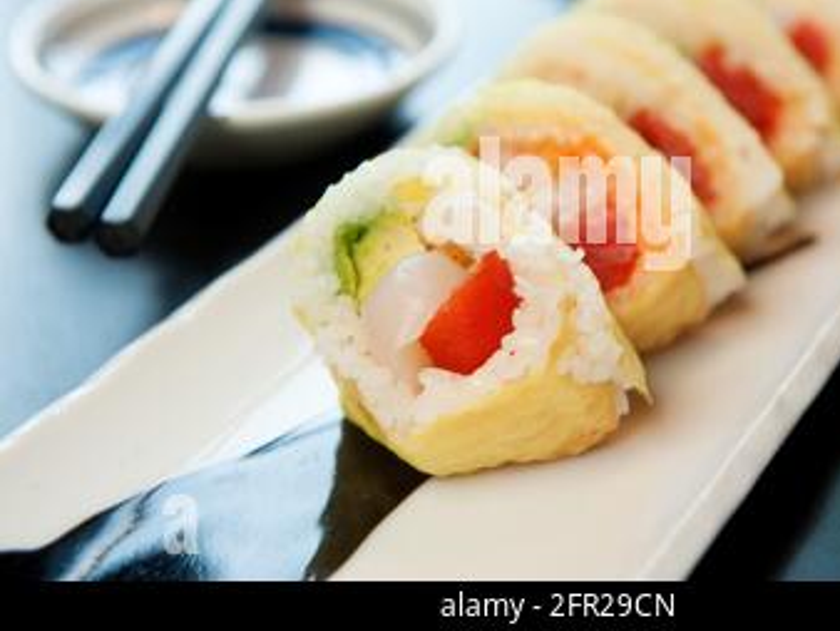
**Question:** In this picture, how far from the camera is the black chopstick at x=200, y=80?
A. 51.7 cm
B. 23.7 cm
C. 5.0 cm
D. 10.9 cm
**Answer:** A

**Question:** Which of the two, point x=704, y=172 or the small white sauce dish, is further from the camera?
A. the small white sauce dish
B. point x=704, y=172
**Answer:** A

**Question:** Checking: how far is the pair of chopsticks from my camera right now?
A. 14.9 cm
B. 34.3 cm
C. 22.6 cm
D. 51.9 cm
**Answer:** D

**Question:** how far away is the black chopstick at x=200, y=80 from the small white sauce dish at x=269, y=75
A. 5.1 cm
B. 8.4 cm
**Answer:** A

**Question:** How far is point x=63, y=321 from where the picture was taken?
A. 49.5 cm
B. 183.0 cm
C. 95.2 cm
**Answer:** A

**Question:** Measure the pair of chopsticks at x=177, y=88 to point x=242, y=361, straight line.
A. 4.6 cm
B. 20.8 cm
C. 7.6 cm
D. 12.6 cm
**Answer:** C

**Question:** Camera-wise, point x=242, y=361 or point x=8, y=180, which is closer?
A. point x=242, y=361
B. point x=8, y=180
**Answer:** A

